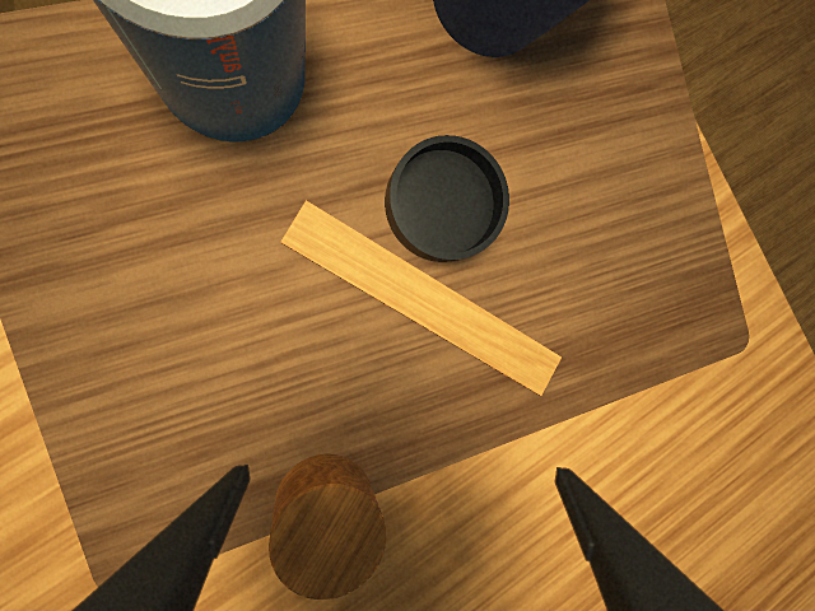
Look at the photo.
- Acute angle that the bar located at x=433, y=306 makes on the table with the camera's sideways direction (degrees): 30
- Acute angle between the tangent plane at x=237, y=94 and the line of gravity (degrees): 0
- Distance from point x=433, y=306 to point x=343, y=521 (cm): 11.8
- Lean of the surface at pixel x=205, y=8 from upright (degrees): 90
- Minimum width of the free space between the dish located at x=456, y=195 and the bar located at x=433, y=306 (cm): 0.7
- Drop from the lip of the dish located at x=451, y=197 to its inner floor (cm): 1.4
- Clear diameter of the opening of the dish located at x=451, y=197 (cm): 5.9
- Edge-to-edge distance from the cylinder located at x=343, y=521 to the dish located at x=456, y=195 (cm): 11.7
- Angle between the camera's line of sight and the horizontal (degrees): 78
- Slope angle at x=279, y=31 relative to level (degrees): 90
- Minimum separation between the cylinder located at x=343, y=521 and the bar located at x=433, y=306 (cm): 8.2
